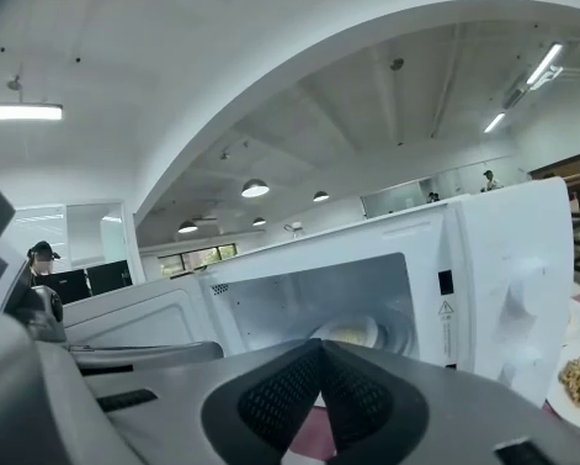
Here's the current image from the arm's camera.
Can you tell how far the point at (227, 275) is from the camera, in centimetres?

25 centimetres.

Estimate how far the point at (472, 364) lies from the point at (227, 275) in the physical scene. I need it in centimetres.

29 centimetres.

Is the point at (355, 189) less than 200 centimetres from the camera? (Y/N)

N.

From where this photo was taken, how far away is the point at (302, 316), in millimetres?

450 millimetres.

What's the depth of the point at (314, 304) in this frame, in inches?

19 inches.

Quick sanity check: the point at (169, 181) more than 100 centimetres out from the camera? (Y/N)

Y.

